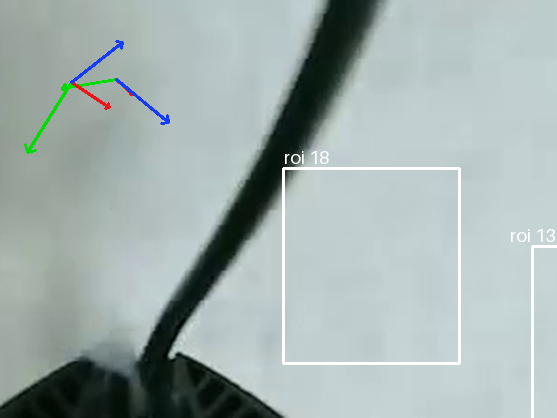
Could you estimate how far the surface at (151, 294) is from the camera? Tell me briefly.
Depth: 15.1 centimetres.
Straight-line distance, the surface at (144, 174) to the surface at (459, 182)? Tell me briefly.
approx 5.2 centimetres
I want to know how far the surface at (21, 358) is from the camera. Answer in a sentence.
The surface at (21, 358) sits about 15.3 centimetres away.
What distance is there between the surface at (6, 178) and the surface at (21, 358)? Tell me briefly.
About 3.5 centimetres.
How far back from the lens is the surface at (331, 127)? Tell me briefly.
Depth: 14.3 centimetres.
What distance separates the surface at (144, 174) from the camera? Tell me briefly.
Approximately 14.3 centimetres.
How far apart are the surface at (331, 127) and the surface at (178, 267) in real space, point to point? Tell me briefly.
roughly 3.5 centimetres
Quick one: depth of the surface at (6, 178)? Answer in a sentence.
I'd say 14.2 centimetres.
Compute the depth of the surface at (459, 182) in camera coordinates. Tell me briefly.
Depth: 14.8 centimetres.
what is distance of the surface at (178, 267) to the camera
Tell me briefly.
15.0 centimetres.
